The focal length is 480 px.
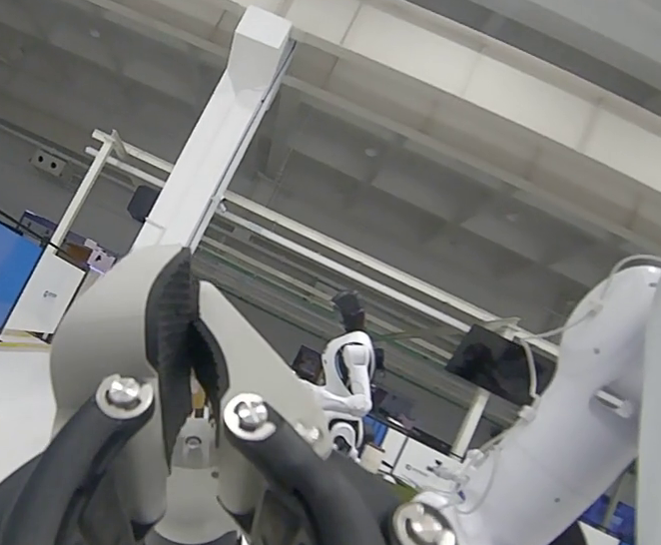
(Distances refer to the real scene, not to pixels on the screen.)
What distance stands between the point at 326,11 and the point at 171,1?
2.48 m

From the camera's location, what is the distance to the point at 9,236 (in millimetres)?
3651

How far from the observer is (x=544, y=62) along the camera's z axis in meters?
7.84

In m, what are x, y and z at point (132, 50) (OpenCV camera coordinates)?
(-3.671, -4.261, 8.566)

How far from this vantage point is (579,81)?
789.5cm

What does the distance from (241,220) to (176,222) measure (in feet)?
5.65

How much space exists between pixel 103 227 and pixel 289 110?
4.09 meters

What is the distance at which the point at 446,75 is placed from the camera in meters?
7.47

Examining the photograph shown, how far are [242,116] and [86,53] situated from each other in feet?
12.85

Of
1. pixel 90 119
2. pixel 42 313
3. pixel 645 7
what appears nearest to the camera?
pixel 42 313

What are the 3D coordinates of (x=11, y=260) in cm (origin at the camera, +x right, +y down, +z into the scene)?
(-286.7, -13.2, 382.8)

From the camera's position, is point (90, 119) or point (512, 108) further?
point (90, 119)

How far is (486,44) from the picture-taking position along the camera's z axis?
7698 millimetres

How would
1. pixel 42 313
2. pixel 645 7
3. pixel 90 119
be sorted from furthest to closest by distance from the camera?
1. pixel 90 119
2. pixel 645 7
3. pixel 42 313

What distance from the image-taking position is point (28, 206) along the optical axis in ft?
26.05

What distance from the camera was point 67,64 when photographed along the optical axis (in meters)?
8.49

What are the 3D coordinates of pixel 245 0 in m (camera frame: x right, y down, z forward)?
(-1.215, -4.010, 7.013)

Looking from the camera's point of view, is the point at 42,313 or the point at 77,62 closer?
the point at 42,313

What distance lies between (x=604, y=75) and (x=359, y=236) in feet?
15.00

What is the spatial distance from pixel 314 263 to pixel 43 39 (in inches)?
266.41

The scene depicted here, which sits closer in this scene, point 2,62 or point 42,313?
point 42,313

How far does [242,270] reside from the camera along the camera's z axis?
906.1 cm

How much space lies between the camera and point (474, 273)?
1049.2cm
